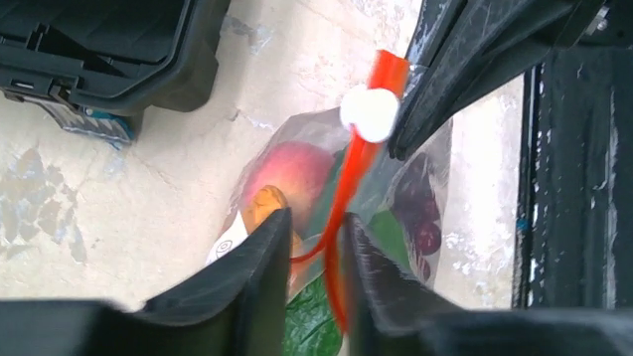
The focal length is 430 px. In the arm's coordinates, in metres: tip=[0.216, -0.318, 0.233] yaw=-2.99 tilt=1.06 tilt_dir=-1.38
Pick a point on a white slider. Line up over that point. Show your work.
White slider: at (369, 107)
Going straight down, the gripper lands at: (345, 234)
Gap right in the picture: about 0.018 m
Gap up in the picture: about 0.032 m
Picture right, in the arm's axes = (cos(yaw), sin(yaw)) = (cos(-2.99), sin(-2.99)) = (-0.989, -0.151)
Picture up, in the arm's axes = (-sin(yaw), cos(yaw)) = (0.151, -0.989)
Move = gap right * picture right + gap up * picture up = 0.018 * (-0.989, -0.151) + 0.032 * (0.151, -0.989) = (-0.013, -0.034) m
Goal = tip + move = (0.216, -0.318) + (-0.013, -0.034) = (0.203, -0.352) m
Distance to move = sqrt((-0.013)^2 + (-0.034)^2) = 0.036 m
Already lined up (within 0.02 m)? 0.036 >= 0.02, so no
